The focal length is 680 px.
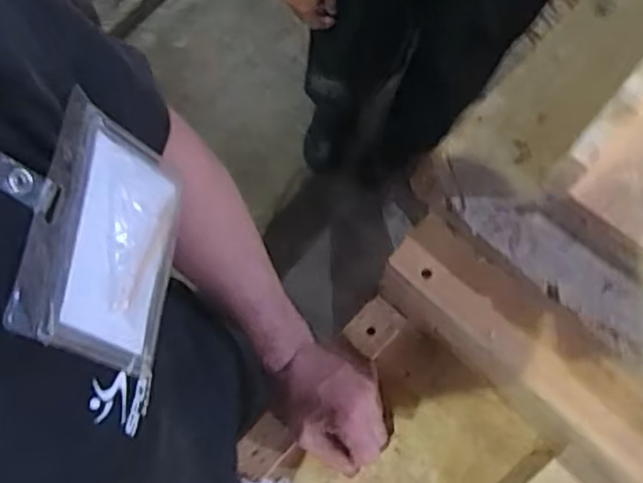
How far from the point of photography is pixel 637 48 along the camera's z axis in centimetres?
57.3

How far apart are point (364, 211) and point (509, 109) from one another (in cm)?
102.4

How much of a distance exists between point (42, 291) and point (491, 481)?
0.516 m

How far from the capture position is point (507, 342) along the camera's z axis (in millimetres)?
553

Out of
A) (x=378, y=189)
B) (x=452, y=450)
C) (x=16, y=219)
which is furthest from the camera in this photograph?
(x=378, y=189)

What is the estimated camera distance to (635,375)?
1.757 ft

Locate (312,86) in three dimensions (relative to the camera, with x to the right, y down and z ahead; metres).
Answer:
(-0.015, -0.249, 1.097)

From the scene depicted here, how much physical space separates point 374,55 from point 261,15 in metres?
0.776

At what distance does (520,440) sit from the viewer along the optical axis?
2.127 ft

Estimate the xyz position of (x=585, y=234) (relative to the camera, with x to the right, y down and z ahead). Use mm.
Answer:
(210, -5, 552)

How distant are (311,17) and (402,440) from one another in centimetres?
54.7

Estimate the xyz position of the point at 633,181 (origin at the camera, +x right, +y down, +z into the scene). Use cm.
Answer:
(24.1, -4.6, 53.8)

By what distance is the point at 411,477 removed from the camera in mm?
650

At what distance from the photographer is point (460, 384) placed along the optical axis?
672 mm

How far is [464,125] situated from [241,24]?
1239 mm

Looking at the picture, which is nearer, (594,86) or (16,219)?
(16,219)

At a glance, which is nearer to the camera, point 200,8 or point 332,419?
point 332,419

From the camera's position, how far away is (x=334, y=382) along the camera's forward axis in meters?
0.601

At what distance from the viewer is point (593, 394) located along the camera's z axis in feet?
1.770

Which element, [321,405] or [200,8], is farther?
[200,8]

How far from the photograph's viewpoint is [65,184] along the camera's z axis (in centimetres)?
26.2

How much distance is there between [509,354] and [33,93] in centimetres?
42.7

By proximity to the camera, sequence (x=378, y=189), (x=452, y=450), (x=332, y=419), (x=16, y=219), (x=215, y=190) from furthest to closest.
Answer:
(x=378, y=189)
(x=452, y=450)
(x=332, y=419)
(x=215, y=190)
(x=16, y=219)
